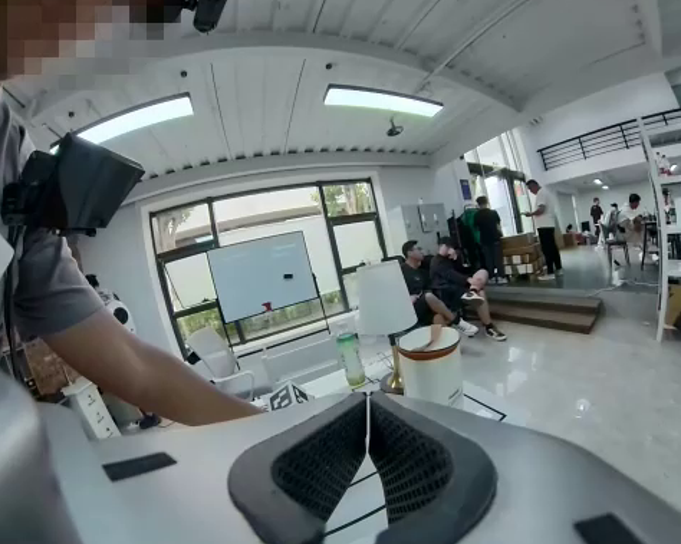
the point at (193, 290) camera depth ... 2.93 meters
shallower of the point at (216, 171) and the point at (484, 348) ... the point at (484, 348)
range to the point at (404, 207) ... 3.07 meters
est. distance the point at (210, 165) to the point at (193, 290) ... 1.75 meters
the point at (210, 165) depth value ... 2.63 meters
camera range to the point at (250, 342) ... 3.05 meters
